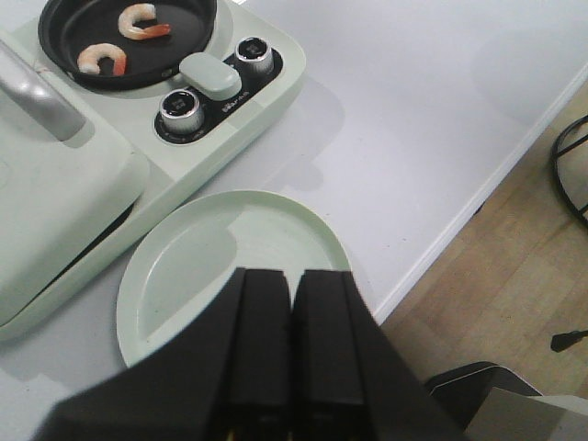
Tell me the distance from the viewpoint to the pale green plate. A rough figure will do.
It's about 37 centimeters away.
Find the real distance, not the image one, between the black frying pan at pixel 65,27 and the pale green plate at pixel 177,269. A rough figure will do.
27 centimeters or so.
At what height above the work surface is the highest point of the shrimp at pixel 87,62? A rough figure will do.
Its top is 6 centimeters up.
